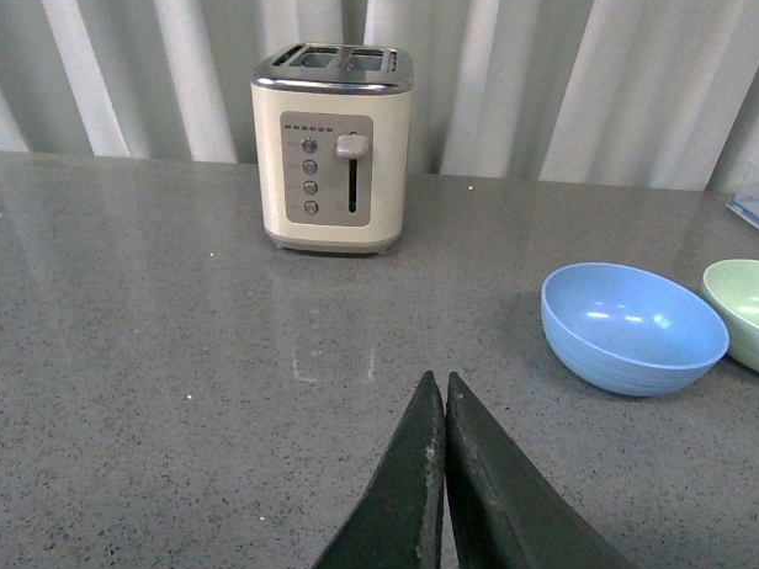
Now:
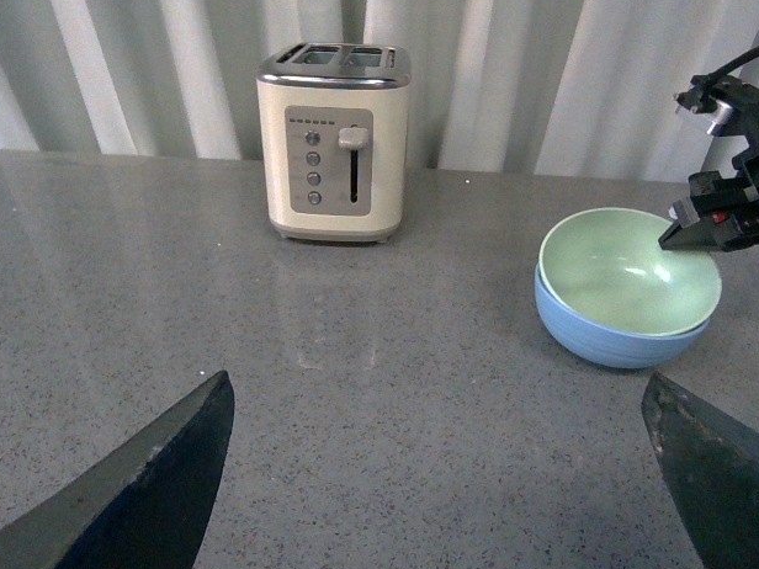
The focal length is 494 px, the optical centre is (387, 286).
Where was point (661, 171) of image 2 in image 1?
[670, 178]
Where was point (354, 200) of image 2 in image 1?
[352, 210]
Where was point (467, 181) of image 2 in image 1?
[470, 188]
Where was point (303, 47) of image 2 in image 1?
[301, 48]
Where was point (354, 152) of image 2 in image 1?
[353, 160]
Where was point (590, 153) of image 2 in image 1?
[597, 159]
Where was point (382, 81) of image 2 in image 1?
[383, 87]
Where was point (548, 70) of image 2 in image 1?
[555, 74]
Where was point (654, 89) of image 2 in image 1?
[663, 94]
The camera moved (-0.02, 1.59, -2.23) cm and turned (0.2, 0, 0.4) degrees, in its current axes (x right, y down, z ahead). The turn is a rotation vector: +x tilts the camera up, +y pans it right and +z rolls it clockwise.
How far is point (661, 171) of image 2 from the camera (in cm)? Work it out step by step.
Same point in image 1: (670, 178)
Lens distortion: small
With the camera's turn undone = (670, 178) rotated by (-0.2, 0, -0.4) degrees = (669, 178)
Parallax in x = 669 - 661 = 8 px, too small to triangulate
Depth: about 78.2 cm
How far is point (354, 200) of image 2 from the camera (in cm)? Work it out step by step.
Same point in image 1: (352, 210)
Lens distortion: small
With the camera's turn undone = (352, 210) rotated by (-0.2, 0, -0.4) degrees = (351, 212)
Parallax in y = 212 - 200 = 12 px
Pixels from centre = 212 - 286 = -74 px
Depth = (focal length * move down - pixels from centre * move ahead) / parallax = (494 * 1.59 - (-74) * (-2.23)) / 12 = (785.46 - 165.02) / 12 = 620.44 / 12 = 51.7 cm
